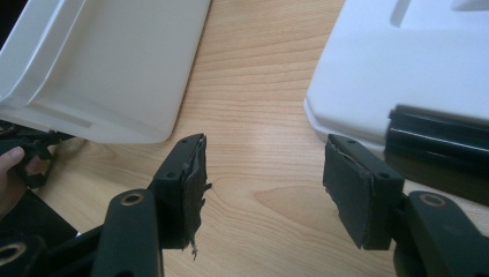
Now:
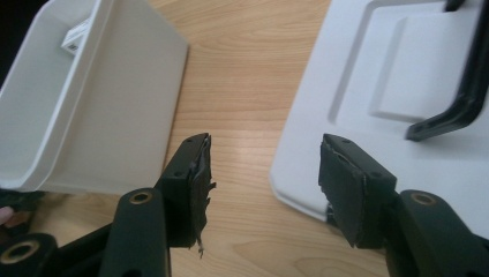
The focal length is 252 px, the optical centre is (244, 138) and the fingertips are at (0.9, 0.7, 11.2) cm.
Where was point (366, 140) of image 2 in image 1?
[444, 39]
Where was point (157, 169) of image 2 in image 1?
[175, 108]
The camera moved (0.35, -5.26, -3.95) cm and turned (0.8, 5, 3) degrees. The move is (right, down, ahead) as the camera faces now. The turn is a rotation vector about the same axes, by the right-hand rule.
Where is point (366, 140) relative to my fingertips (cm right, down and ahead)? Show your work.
Match in image 1: (444, 39)
Lens distortion: small
Corrected for the turn = (444, 39) rotated by (-0.8, -5, -3) degrees = (405, 40)
Disparity in y = 40 - 140 = -100 px
Pixels from centre = 40 - 138 = -98 px
Depth = (focal length · move down - pixels from centre · move ahead) / disparity = (252 · (-5.26) - (-98) · (-3.95)) / (-100) = (-1325.52 - 387.1) / (-100) = -1712.62 / (-100) = 17.1 cm
Right of the camera = (x - centre x) · depth / focal length = (366 - 244) · 17.1 / 252 = 8.3 cm
Down from the camera = (y - centre y) · depth / focal length = (140 - 138) · 17.1 / 252 = 0.1 cm
From the fingertips = (right, down, depth) - fingertips = (8.3, 0.1, 17.1) - (0.9, 0.7, 11.2) = (7.4, -0.6, 5.9) cm
Is that point where the fingertips would close? no
